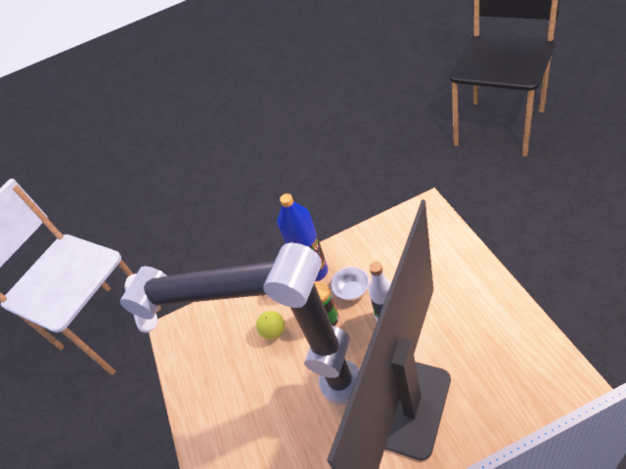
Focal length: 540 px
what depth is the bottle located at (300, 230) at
137 cm, roughly.
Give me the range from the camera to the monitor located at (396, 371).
It's 105 cm away.
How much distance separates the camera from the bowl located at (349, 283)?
The depth is 150 cm.
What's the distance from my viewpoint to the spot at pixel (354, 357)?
Depth: 136 cm.
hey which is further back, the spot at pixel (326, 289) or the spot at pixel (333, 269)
The spot at pixel (333, 269) is further away.
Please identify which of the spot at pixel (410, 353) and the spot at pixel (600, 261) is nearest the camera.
The spot at pixel (410, 353), I think.
